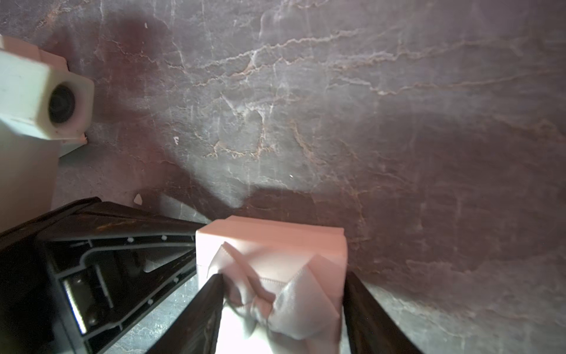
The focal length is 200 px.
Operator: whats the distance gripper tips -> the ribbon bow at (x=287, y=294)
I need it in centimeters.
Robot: 1.5
